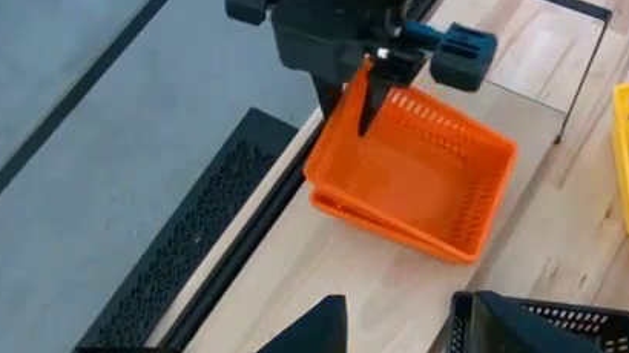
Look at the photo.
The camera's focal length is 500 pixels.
Give the sideways, vertical and forward/back distances from the fingertips to the black basket located at (600, 324).
a. 20.4 centimetres left, 17.8 centimetres up, 29.4 centimetres forward
b. 20.4 centimetres right, 17.8 centimetres down, 29.4 centimetres forward
c. 20.4 centimetres right, 17.8 centimetres up, 29.4 centimetres forward
d. 20.4 centimetres left, 17.8 centimetres down, 29.4 centimetres forward
b
how far left-right is the orange basket located at (410, 178) relative to the hand
a. 3.6 centimetres left
b. 3.6 centimetres right
b
If the end effector travels 20 centimetres straight along where it's pointed, does it stop short of the orange basket located at (410, 178)?
a. Yes
b. No
a
